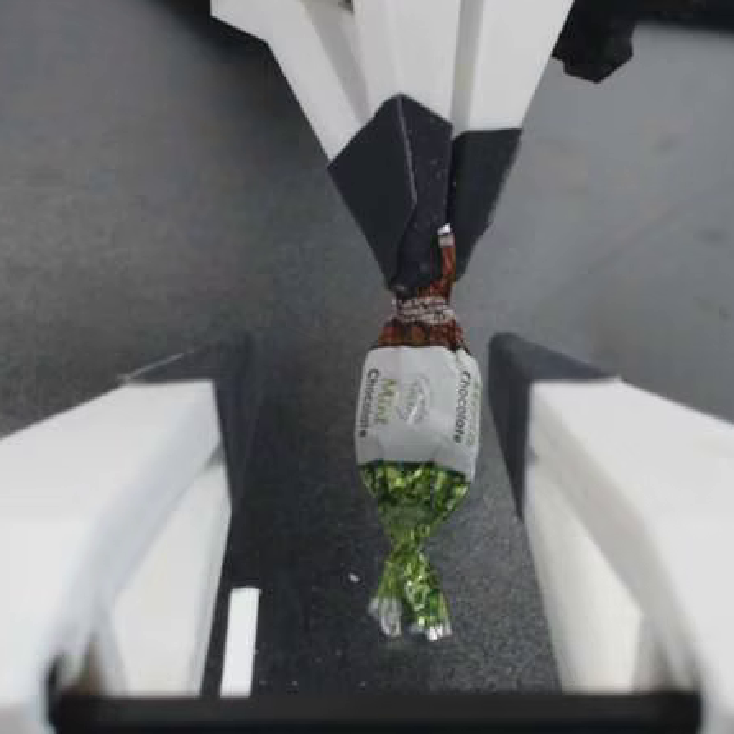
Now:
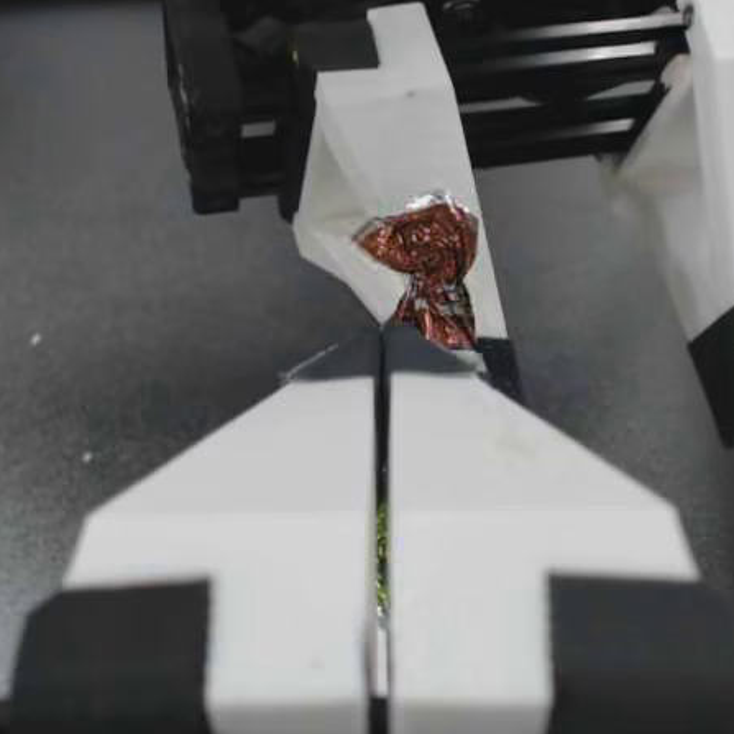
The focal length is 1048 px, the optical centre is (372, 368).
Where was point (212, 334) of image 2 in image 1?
[110, 314]
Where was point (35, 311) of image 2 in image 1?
out of view
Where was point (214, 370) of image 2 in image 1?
[107, 353]
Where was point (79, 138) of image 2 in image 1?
out of view
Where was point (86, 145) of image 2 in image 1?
out of view
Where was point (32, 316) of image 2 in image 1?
out of view
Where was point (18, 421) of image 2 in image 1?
out of view
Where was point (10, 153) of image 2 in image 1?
out of view
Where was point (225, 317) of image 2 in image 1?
[125, 299]
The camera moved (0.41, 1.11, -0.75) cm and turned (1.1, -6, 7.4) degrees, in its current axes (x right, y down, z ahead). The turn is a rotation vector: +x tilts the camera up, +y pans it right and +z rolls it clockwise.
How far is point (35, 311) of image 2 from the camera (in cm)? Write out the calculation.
In image 1: out of view, so can't triangulate
Estimated depth ~ 41.8 cm
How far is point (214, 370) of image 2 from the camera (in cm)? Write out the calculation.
In image 1: (107, 353)
Lens distortion: small
With the camera's turn undone = (107, 353) rotated by (-1.1, 6, -7.4) degrees = (222, 400)
Shift in y = 400 - 370 = 30 px
Pixels from centre = 400 - 368 = 32 px
Depth = (focal length * move down - pixels from centre * move ahead) / shift = (1048 * 1.11 - 32 * (-0.75)) / 30 = (1163.28 - (-24)) / 30 = 1187.28 / 30 = 39.6 cm
